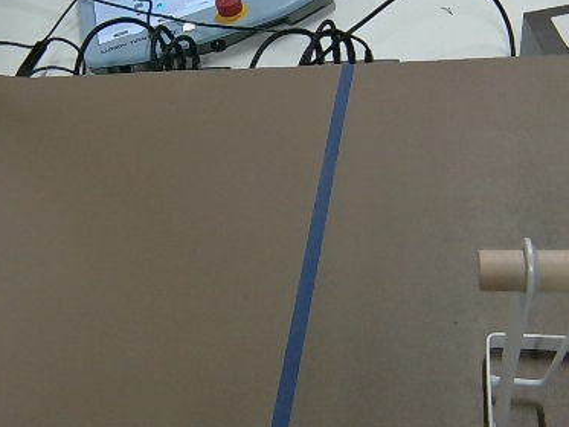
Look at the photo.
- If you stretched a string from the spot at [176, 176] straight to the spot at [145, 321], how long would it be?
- 12.6 cm
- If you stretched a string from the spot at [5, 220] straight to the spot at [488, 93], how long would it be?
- 37.5 cm
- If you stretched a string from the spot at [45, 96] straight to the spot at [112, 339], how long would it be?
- 27.7 cm
